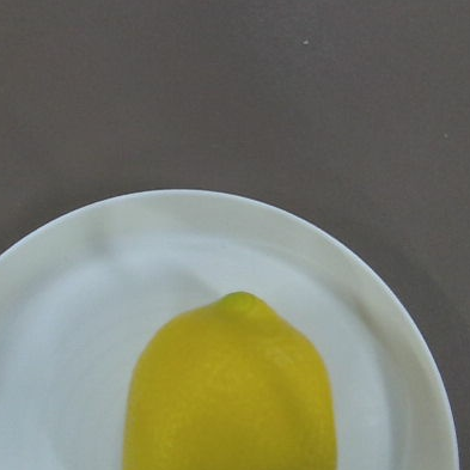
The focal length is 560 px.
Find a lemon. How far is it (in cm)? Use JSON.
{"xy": [230, 398], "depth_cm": 16.4}
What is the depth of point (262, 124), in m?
0.211
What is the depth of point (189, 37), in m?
0.216
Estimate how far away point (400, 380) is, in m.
0.186
